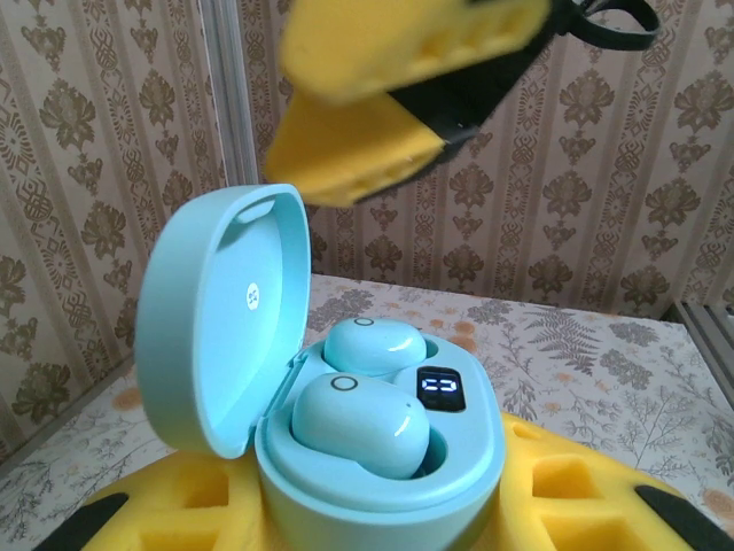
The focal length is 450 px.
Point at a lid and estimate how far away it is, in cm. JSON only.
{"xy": [223, 304], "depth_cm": 7.3}
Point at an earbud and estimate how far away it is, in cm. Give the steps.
Position in the image: (356, 418)
Opposite edges: (299, 396), (427, 446)
Apparent size = √((427 - 299)² + (446 - 396)²) = 137 px
Physical size ≈ 2.0 cm
Depth = focal length × physical size / apparent size = 450 × 2.0 / 137 = 6.6 cm
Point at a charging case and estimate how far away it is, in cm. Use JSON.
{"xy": [225, 367], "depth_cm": 7.5}
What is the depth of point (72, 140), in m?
0.490
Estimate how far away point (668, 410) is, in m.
0.491
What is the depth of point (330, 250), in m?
0.827
